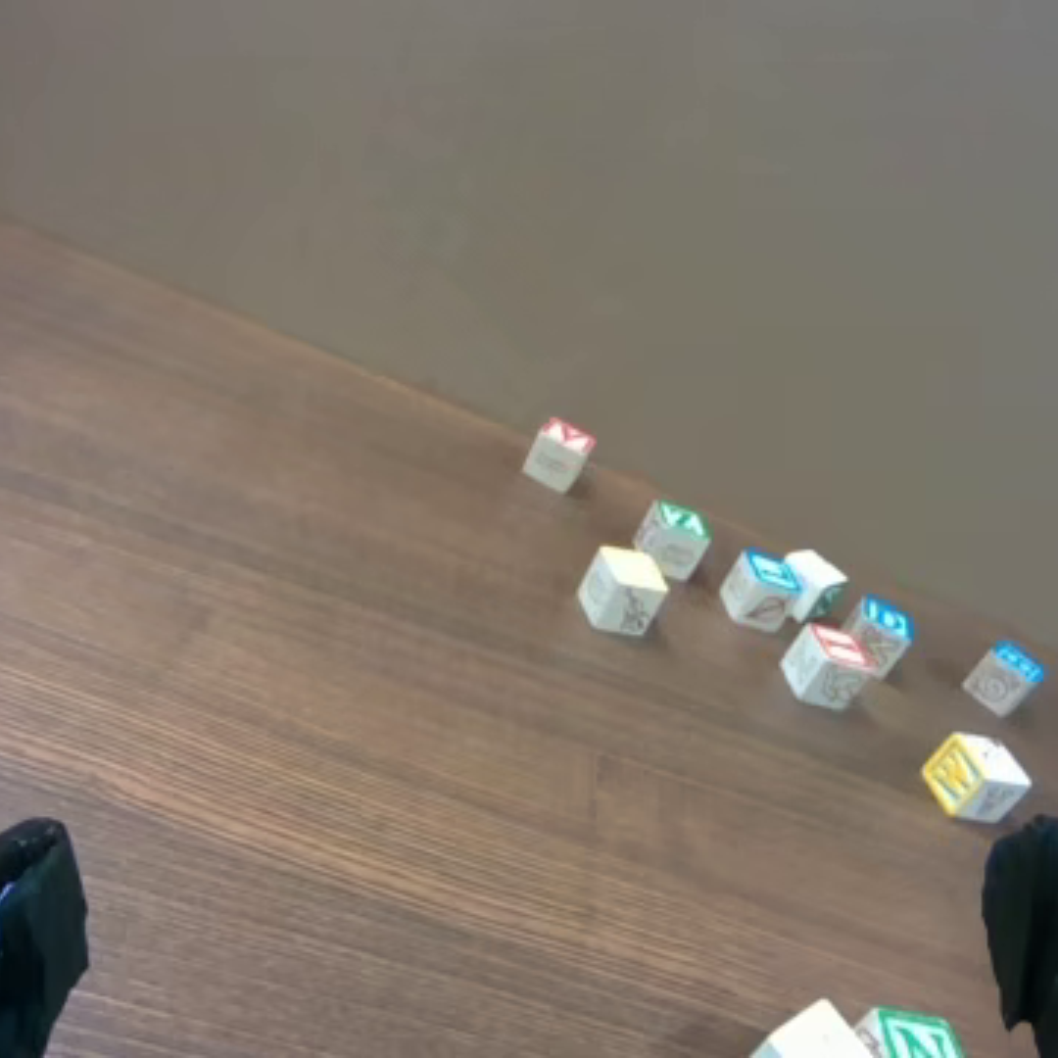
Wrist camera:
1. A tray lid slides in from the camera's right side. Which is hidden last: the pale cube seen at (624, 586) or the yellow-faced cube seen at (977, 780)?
the pale cube
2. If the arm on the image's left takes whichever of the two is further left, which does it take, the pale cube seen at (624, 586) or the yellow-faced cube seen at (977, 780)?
the pale cube
